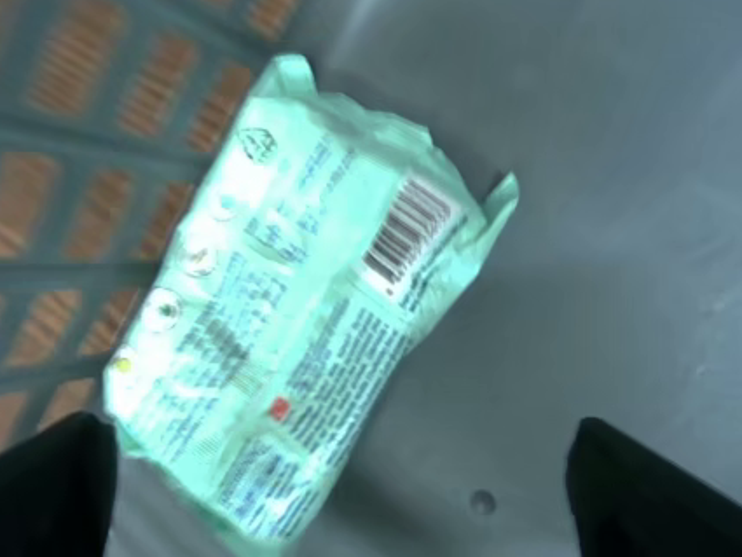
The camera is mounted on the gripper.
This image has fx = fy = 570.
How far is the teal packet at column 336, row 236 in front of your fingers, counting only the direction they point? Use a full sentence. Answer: The teal packet at column 336, row 236 lies ahead of the gripper tips, along the gripper axis, by 2.3in.
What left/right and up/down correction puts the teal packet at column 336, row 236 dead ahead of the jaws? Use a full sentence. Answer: The horizontal and vertical correction to target the teal packet at column 336, row 236 is 0.0in right and 0.4in up.
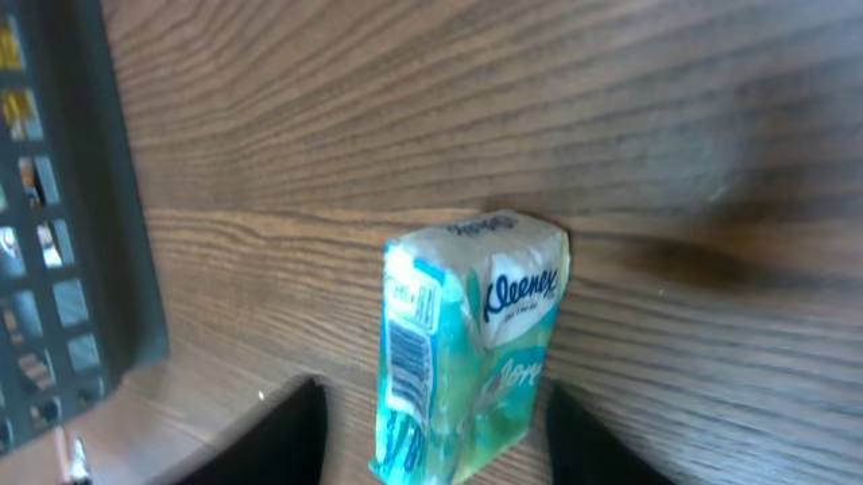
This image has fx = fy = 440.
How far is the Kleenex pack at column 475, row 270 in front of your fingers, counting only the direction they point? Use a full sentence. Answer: The Kleenex pack at column 475, row 270 lies ahead of the gripper tips, along the gripper axis, by 0.4in.
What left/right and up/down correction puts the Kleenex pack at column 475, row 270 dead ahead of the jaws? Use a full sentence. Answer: The horizontal and vertical correction to target the Kleenex pack at column 475, row 270 is 0.4in right and 1.0in up.
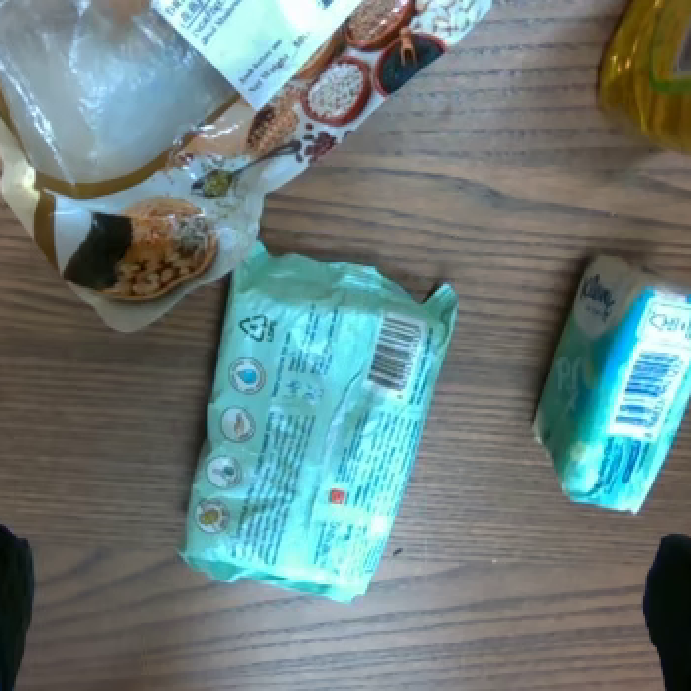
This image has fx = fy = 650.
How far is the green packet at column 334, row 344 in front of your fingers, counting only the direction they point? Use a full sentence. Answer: The green packet at column 334, row 344 lies ahead of the gripper tips, along the gripper axis, by 4.8in.
